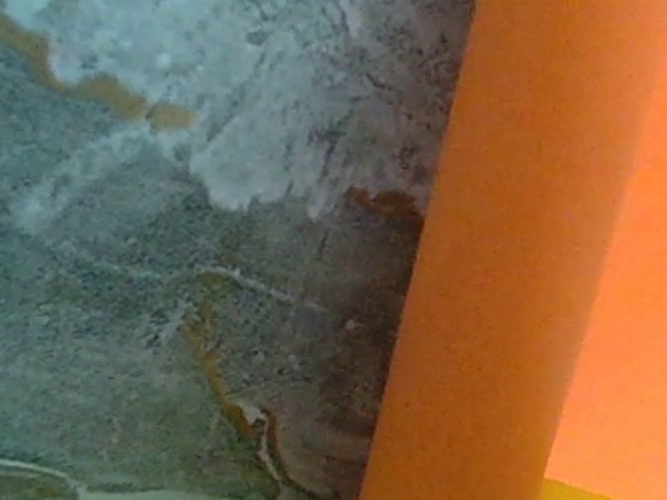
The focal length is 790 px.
[request] Can you tell how far the point at (649, 244) is from the camera?
[A] 5.5 centimeters
[B] 9.4 centimeters
[reply] B
[request] Can you tell how far the point at (359, 315) is from the camera?
[A] 3.8 centimeters
[B] 34.7 centimeters
[C] 16.7 centimeters
[D] 8.0 centimeters
[reply] D
[request] Can you tell how far the point at (43, 353) is from the camera?
[A] 10.4 centimeters
[B] 16.1 centimeters
[C] 6.8 centimeters
[reply] C
[request] Can you tell how far the point at (579, 200) is from the camera?
[A] 3.4 centimeters
[B] 6.3 centimeters
[reply] B
[request] Can you tell how far the point at (210, 158) is from the camera?
[A] 6.6 centimeters
[B] 4.0 centimeters
[reply] A
[request] Can you tell how far the point at (321, 51) is from the camera?
[A] 10.5 centimeters
[B] 6.6 centimeters
[C] 16.7 centimeters
[reply] B
[request] Find the distance between the point at (258, 101) and the camera.
[A] 2.0 centimeters
[B] 6.6 centimeters
[C] 11.9 centimeters
[D] 3.6 centimeters
[reply] B
